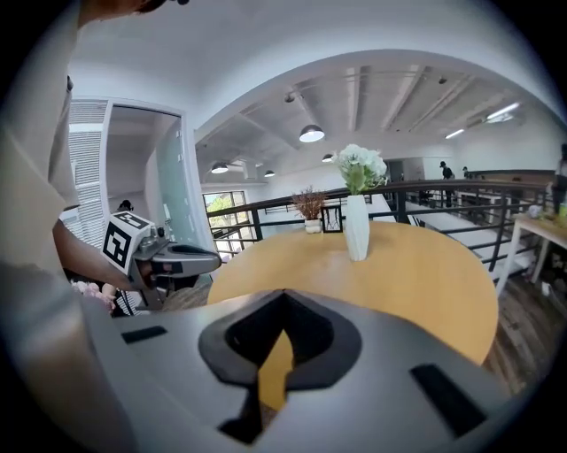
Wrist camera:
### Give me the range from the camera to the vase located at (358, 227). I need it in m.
0.36 m

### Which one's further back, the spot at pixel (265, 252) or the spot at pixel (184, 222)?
the spot at pixel (184, 222)

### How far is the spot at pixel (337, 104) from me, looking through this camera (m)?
2.89 m

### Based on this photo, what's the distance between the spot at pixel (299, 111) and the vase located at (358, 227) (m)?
4.04 m

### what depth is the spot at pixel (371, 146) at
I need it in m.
4.31 m

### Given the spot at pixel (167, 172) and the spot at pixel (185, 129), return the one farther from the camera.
the spot at pixel (167, 172)

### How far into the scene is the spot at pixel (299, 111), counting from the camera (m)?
2.97 m

